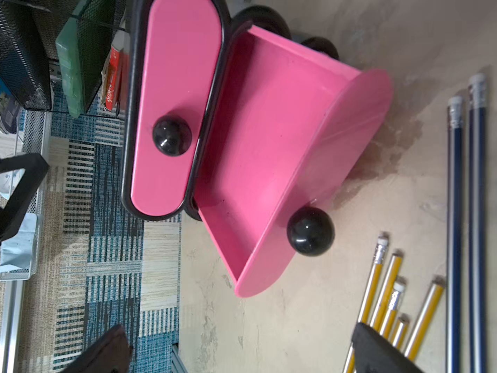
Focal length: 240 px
Compute the distance between the fingertips and the yellow pencil located at [381, 244]. I need it in inches. Leave out the unit.
Answer: 6.0
